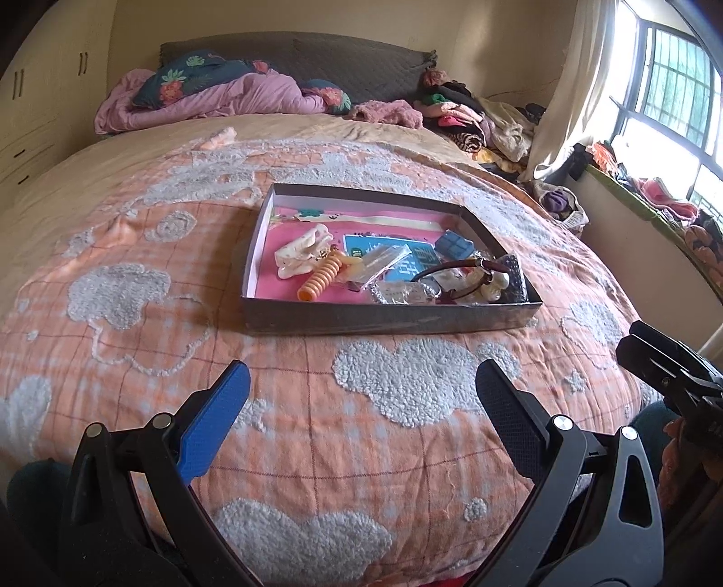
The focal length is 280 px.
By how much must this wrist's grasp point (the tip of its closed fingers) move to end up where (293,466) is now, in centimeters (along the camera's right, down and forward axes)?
(-4.2, 7.9, 1.7)

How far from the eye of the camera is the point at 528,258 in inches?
15.77

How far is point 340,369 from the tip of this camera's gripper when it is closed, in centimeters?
8.6

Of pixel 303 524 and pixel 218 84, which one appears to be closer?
pixel 303 524

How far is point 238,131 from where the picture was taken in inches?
32.53

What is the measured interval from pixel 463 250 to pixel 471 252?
1.6cm

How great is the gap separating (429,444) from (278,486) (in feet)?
0.35

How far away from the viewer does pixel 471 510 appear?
143mm

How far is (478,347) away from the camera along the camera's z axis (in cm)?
25.6

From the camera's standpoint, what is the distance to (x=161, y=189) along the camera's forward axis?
0.39 metres

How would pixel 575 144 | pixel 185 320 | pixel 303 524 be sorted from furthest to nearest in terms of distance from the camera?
1. pixel 575 144
2. pixel 185 320
3. pixel 303 524

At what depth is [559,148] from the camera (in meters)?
1.28

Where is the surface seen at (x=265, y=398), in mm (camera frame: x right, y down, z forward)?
(-67, 78, 178)

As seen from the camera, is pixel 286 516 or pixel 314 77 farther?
pixel 314 77

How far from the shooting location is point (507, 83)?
65.08 inches

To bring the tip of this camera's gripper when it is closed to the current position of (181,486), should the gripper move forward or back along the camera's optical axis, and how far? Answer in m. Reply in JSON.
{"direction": "back", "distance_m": 0.090}

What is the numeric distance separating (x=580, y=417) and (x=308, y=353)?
0.28 metres

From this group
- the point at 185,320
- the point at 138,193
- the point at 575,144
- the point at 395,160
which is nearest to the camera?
the point at 185,320

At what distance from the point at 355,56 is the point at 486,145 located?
1128mm

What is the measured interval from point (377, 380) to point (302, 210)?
266 millimetres

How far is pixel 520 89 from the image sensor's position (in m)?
1.58

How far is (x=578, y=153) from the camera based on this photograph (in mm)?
1345

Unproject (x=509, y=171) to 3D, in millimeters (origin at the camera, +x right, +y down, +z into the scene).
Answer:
(983, -774, 1544)

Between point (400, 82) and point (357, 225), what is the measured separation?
1.94 metres

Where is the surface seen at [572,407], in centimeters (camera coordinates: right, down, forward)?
(21.7, 12.2, 20.4)

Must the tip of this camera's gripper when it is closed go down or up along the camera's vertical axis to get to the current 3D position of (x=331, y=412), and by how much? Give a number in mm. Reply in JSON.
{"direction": "down", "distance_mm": 54}

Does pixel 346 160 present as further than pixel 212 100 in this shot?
No
